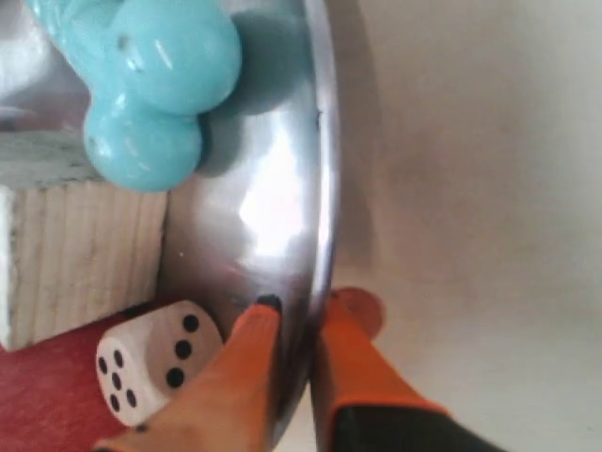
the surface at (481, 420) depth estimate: 14.5 cm.
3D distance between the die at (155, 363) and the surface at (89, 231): 3.9 cm.
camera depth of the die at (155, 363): 12.3 cm.
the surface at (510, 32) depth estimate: 11.6 cm.
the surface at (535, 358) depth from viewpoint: 13.2 cm.
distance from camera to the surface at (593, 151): 11.3 cm.
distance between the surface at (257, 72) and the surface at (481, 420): 12.4 cm.
